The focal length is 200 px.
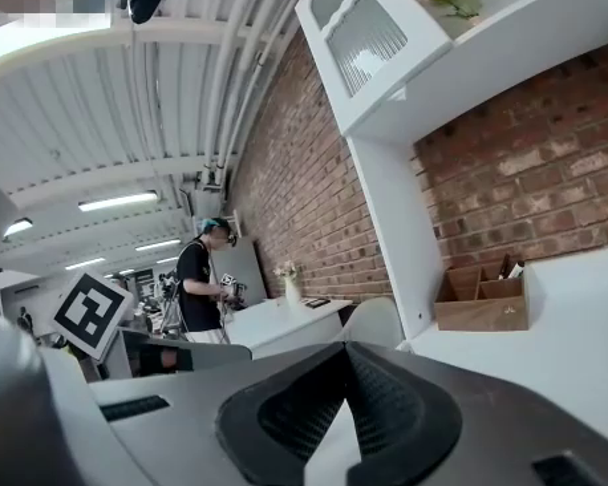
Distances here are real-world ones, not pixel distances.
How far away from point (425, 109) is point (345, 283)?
0.902 m

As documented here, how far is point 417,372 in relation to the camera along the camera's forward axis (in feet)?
0.207

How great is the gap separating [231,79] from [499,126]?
211.4 cm

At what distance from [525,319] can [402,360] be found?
376 millimetres

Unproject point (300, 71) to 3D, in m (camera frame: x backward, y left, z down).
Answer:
(-1.079, 0.070, -1.107)

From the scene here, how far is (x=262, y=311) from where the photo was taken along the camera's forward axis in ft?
4.737

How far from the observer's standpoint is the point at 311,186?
3.898 ft

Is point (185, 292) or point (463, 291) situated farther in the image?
point (185, 292)

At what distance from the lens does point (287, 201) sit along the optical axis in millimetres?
1519

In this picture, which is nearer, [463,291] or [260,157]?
[463,291]

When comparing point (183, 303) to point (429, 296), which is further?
point (183, 303)

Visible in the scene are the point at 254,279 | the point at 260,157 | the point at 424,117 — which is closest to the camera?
the point at 424,117

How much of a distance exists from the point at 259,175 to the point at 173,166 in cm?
167.7

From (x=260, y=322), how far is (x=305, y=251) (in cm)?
54.9

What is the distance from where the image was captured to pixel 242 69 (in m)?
1.272

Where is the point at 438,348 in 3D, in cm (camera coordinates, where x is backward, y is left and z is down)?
(-31.5, -26.2, 21.7)

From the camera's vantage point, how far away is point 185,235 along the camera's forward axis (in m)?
4.352

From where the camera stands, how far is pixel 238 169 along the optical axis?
2.702 m

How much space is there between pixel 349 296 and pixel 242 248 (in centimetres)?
163.2

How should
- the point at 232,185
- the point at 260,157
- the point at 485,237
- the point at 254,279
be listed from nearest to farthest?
the point at 485,237
the point at 260,157
the point at 254,279
the point at 232,185

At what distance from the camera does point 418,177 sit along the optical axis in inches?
23.13

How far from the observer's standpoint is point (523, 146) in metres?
0.288

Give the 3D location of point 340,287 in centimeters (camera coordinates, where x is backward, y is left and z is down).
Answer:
(-112.7, -20.6, 25.9)
